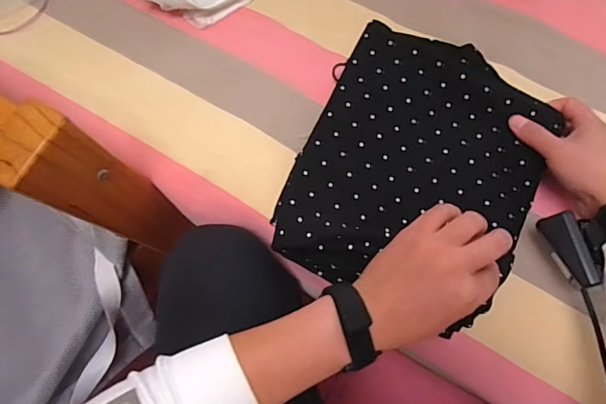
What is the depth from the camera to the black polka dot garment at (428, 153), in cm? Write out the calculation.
Edges: (444, 41), (348, 282)
Actual size parallel to the image plane ≈ 26.3 cm
Size in pixels = √((444 - 348)² + (282 - 41)²) = 259 px
Focal length ≈ 430 px
Depth = focal length × actual size / size in pixels = 430 × 26.3 / 259 = 43.7 cm
